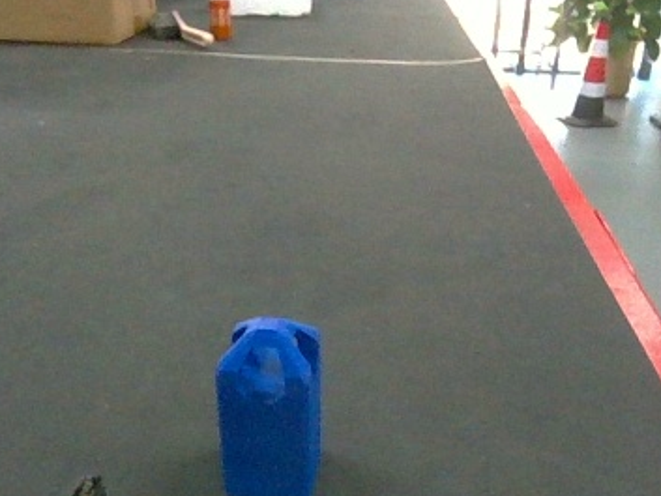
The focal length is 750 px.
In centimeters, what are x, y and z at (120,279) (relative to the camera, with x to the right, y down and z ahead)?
(-16.9, 2.6, 61.0)

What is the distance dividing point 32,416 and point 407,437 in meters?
0.222

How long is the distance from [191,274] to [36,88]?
70.1 cm

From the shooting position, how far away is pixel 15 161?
86.7 centimetres

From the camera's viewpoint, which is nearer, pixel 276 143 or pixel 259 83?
pixel 276 143

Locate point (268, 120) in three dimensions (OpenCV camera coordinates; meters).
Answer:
(-0.084, -0.174, 1.043)

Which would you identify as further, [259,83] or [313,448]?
[259,83]

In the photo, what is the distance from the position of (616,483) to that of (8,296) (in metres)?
0.452

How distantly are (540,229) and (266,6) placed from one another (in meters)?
1.340

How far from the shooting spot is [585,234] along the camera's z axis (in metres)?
0.723

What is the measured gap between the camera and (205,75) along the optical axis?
1.269m

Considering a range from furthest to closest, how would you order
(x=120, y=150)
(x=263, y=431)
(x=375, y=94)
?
(x=375, y=94), (x=120, y=150), (x=263, y=431)

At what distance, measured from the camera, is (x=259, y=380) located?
1.140 ft

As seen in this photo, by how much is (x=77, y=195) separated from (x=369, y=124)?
42.1cm

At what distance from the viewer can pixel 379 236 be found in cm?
70.6

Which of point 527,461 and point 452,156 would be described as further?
point 452,156

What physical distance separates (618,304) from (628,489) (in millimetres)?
227

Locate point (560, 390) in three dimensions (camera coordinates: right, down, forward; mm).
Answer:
(149, 92, 478)

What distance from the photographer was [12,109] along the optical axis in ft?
3.484

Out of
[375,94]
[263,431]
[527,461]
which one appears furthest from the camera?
[375,94]

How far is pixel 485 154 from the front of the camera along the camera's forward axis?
0.934 m

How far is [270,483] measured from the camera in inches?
14.53

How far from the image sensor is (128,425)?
43.7 cm
